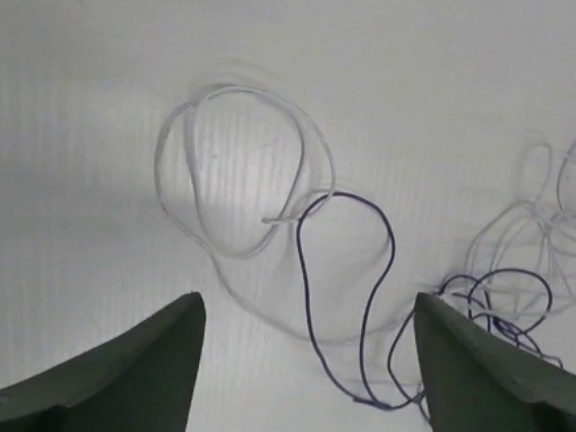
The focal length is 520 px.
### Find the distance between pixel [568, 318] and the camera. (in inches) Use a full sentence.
Pixel [568, 318] is at a depth of 13.3 inches.

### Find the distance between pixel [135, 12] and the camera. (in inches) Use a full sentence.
Pixel [135, 12] is at a depth of 8.4 inches.

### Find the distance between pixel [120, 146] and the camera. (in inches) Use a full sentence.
Pixel [120, 146] is at a depth of 8.6 inches.

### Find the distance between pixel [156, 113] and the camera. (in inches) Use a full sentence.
Pixel [156, 113] is at a depth of 8.7 inches.

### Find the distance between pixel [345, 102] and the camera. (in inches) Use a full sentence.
Pixel [345, 102] is at a depth of 9.9 inches.

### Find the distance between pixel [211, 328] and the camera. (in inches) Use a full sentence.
Pixel [211, 328] is at a depth of 9.6 inches.

